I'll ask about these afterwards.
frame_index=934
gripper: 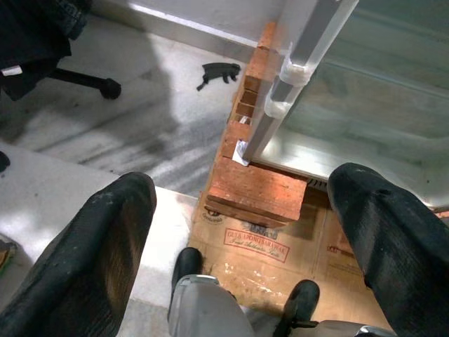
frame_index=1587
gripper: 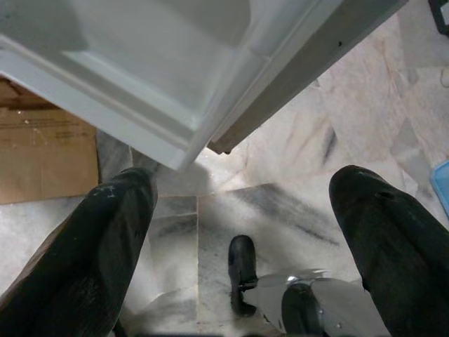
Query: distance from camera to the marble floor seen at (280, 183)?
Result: 75.4 cm
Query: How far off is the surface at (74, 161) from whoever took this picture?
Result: 63.7 cm
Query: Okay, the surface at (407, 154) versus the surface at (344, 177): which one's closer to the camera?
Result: the surface at (344, 177)
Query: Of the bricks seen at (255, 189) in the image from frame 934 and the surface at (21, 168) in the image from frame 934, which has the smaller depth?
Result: the bricks seen at (255, 189) in the image from frame 934
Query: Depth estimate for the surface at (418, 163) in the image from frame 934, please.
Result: 61.2 cm
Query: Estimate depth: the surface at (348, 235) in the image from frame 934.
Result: 8.8 cm
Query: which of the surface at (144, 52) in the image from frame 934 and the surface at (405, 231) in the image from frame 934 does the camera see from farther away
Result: the surface at (144, 52) in the image from frame 934
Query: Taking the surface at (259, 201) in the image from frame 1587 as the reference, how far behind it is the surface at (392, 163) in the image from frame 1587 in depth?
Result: 13.6 cm
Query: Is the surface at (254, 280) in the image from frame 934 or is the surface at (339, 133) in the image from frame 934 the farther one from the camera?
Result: the surface at (254, 280) in the image from frame 934
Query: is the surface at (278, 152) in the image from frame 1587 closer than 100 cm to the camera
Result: yes
